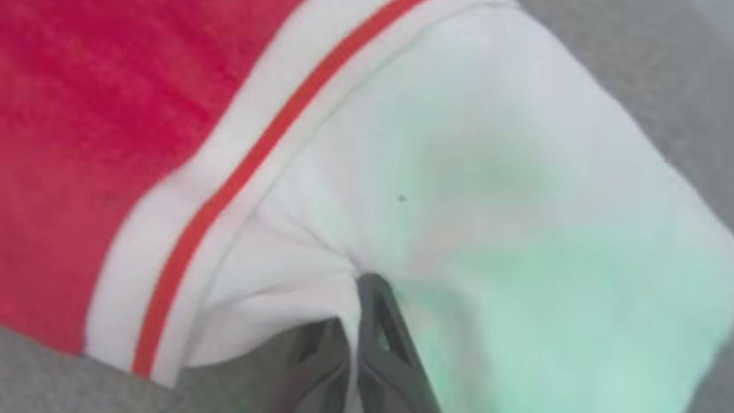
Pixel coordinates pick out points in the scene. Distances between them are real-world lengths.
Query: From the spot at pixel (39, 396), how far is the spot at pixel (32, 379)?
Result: 0.4 centimeters
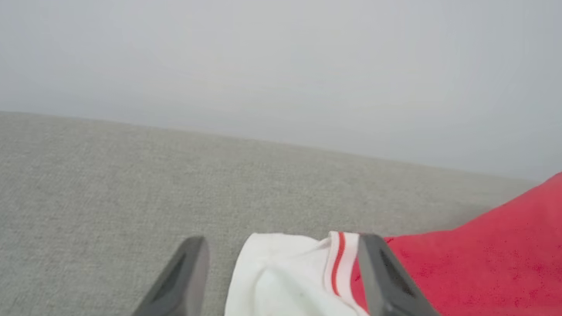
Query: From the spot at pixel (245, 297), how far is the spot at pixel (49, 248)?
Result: 11.1 centimeters
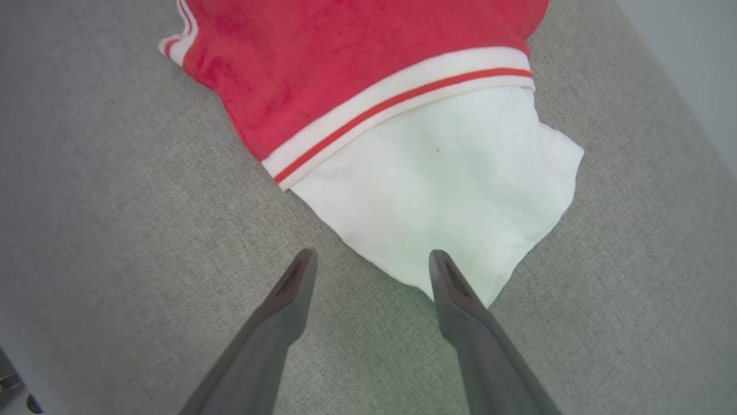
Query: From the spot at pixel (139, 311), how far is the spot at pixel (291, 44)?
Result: 15.6 centimeters
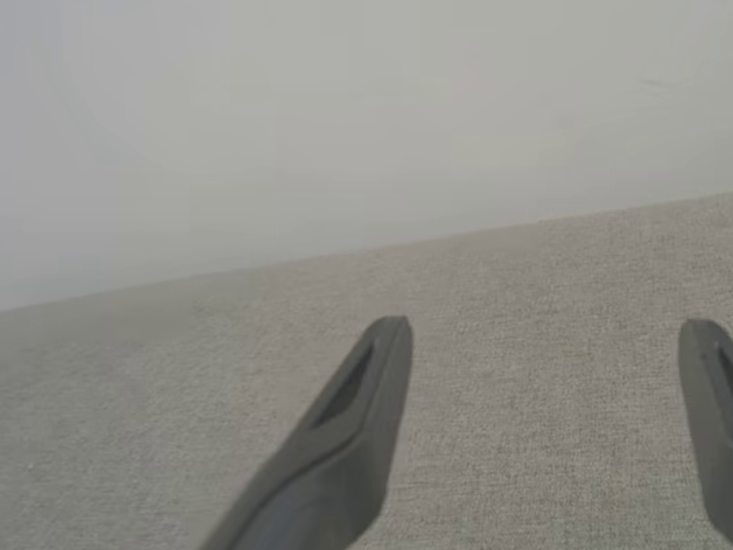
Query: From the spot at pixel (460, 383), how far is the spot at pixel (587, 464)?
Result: 7.5 centimeters
